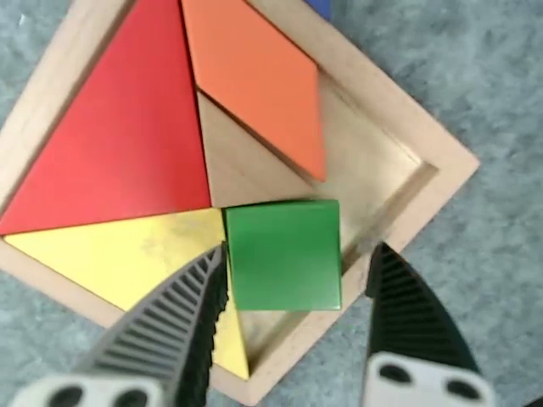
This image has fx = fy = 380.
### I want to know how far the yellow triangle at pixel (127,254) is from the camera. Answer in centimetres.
~12.4 cm.

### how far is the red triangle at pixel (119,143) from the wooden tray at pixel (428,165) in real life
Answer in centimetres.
~9.2 cm.

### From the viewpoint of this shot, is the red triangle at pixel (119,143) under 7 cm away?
No.

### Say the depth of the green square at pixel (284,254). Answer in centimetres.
~11.5 cm.

